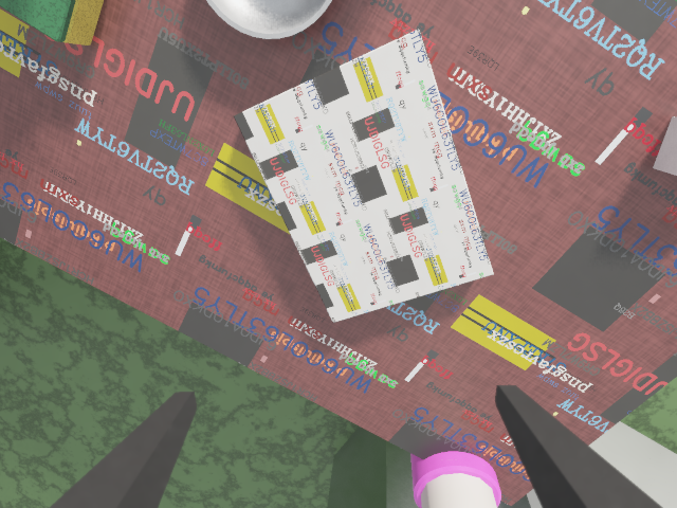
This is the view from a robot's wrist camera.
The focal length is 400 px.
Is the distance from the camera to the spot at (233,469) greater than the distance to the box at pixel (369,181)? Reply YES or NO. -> YES
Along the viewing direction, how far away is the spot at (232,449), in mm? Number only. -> 1498
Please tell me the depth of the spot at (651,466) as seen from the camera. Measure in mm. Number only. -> 1108
